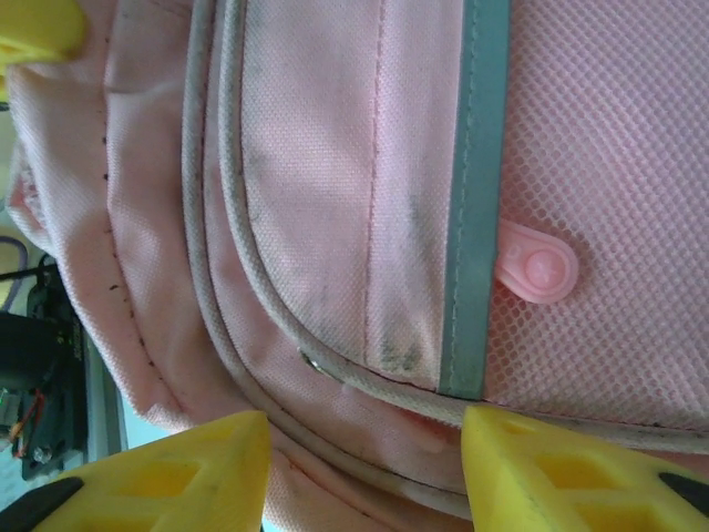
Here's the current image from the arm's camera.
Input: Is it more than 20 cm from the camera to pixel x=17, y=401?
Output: Yep.
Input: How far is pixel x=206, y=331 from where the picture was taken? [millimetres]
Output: 121 mm.
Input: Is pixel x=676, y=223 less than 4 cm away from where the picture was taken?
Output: Nope.
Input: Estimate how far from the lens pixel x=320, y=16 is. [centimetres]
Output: 10.7 cm.
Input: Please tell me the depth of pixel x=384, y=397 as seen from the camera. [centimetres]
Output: 9.7 cm.
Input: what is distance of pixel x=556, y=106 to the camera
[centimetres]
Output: 8.7 cm.
